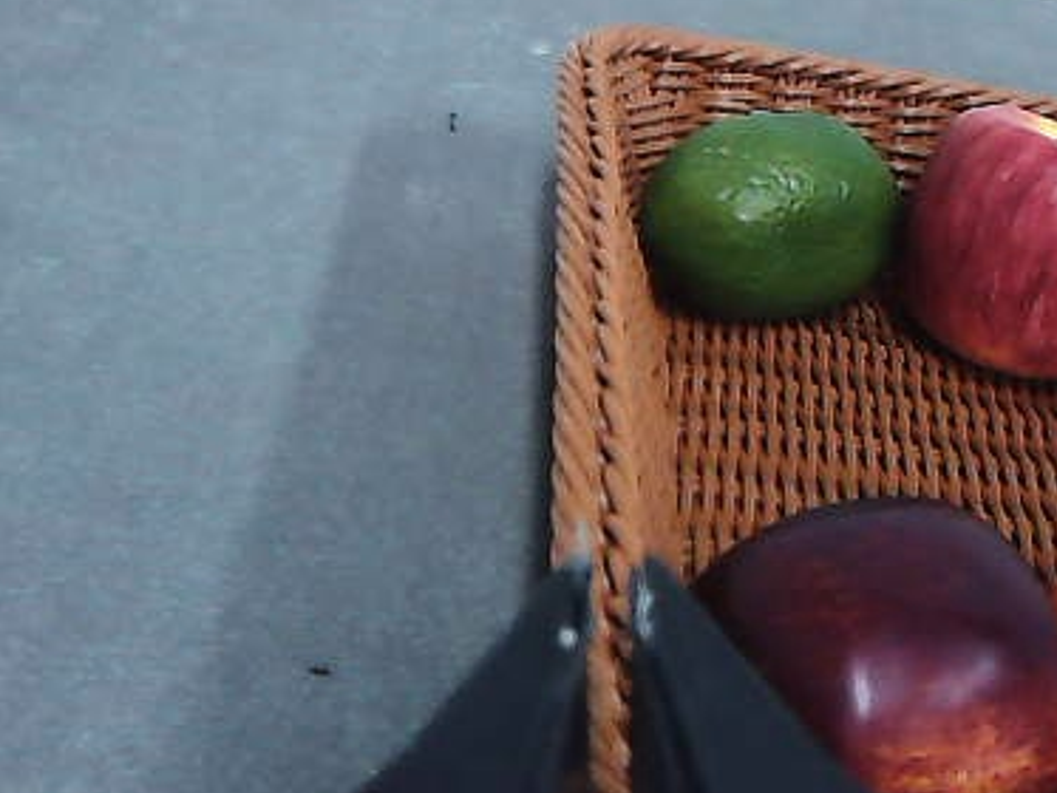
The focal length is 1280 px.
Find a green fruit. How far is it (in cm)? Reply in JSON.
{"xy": [772, 210], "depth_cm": 33.6}
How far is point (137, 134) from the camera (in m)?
0.415
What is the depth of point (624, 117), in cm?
38.6
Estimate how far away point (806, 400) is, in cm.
34.3
